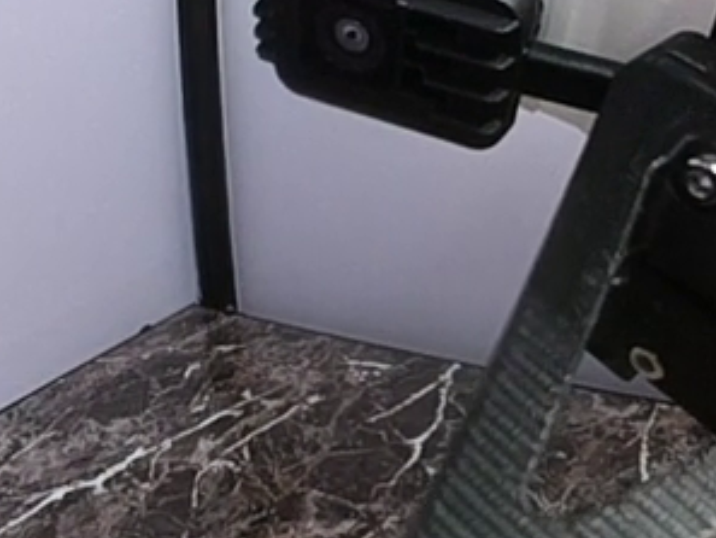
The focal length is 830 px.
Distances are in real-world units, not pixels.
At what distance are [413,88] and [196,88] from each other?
717 mm

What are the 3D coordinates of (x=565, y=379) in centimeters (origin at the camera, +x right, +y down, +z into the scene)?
(2.3, 1.2, 9.0)

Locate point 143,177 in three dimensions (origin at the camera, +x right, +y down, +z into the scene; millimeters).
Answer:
(-214, -89, 804)

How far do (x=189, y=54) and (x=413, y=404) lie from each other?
0.428 meters

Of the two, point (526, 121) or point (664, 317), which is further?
point (526, 121)

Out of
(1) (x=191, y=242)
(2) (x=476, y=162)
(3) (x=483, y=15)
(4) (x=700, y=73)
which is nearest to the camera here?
(4) (x=700, y=73)

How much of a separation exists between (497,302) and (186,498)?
34.9 centimetres

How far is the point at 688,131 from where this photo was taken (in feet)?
0.332

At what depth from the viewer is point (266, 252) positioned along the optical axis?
0.883 m

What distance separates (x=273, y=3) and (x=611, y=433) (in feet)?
1.635

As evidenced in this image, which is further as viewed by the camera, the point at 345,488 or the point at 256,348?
the point at 256,348

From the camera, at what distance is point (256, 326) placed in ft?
2.598

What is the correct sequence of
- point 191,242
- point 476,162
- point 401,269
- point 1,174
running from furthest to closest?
point 191,242
point 401,269
point 476,162
point 1,174

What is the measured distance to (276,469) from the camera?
0.562 m

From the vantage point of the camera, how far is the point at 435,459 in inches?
22.19

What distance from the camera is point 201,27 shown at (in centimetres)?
81.0

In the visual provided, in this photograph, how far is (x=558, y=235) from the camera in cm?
10.0

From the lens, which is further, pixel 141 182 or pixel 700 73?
pixel 141 182

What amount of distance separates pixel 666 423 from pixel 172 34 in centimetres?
59.0

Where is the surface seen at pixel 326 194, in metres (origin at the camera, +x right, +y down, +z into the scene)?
(-0.031, -0.073, 0.814)

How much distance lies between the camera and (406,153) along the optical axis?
29.66 inches

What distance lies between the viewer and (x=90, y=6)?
705 millimetres

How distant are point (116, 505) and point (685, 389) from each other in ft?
1.571
